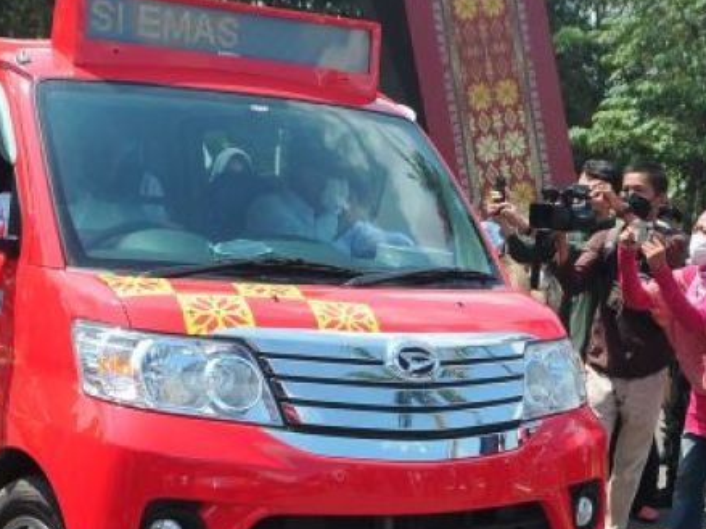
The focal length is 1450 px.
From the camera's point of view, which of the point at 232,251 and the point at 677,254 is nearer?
the point at 232,251

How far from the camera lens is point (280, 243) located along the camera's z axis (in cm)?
500

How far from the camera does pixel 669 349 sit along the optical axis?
7.67 metres

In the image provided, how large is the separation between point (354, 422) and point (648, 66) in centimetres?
2914

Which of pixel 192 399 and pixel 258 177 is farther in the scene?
pixel 258 177

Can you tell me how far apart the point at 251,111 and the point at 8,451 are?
4.99 ft

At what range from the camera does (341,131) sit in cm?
561

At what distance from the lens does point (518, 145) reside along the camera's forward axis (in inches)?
798

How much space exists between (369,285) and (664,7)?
27985mm

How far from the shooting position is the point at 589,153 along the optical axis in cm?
3632

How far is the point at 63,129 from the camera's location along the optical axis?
5.14 m

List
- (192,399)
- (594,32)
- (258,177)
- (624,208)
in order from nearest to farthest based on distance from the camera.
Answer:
(192,399)
(258,177)
(624,208)
(594,32)

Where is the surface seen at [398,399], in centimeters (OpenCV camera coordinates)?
(14, 41, 444)

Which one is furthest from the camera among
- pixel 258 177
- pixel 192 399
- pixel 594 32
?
pixel 594 32

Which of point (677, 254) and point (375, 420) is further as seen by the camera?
point (677, 254)

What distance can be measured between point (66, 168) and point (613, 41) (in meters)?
29.5

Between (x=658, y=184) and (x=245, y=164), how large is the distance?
3374 millimetres

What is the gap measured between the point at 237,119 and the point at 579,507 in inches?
73.7

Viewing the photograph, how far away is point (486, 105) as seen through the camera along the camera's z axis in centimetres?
2012

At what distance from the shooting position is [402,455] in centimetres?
439

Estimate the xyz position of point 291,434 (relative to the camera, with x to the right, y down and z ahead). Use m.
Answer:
(-0.18, 0.50, 4.30)

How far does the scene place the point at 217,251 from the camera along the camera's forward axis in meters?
4.89

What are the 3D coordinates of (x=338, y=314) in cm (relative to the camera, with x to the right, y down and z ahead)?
(-4, 16, 452)
